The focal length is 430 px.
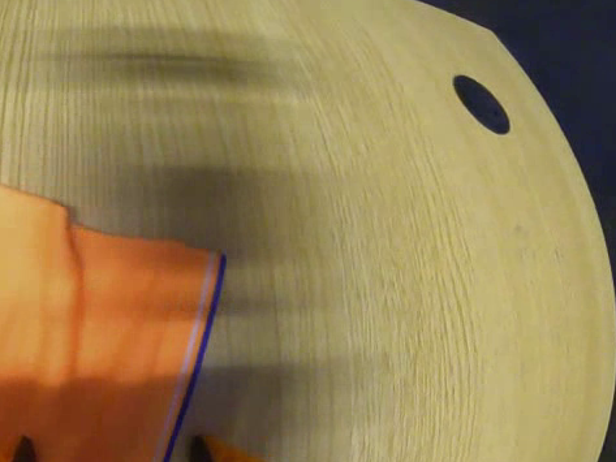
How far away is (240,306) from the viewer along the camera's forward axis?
0.151 meters

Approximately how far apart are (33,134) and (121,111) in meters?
0.041

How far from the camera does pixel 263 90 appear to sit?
0.660 ft

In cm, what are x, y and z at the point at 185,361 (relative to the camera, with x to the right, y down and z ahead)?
(-4.0, 5.1, 13.4)

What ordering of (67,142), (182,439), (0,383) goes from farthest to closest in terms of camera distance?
(67,142), (182,439), (0,383)

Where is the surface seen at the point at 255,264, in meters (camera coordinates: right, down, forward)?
(-0.020, 0.015, 0.161)

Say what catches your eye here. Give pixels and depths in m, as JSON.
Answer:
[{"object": "striped sleeve", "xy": [128, 376], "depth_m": 0.122}]

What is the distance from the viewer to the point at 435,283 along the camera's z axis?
0.199 m

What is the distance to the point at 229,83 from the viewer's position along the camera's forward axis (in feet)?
0.636

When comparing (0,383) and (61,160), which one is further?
(61,160)

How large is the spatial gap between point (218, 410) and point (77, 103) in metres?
0.155

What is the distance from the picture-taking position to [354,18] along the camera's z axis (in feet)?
0.902

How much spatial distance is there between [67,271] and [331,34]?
0.758ft

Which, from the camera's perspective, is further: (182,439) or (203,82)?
(203,82)

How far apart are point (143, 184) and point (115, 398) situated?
93mm

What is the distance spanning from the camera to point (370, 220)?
19.4 cm

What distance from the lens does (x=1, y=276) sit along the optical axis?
11.3 centimetres

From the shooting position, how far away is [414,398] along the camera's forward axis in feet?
0.567
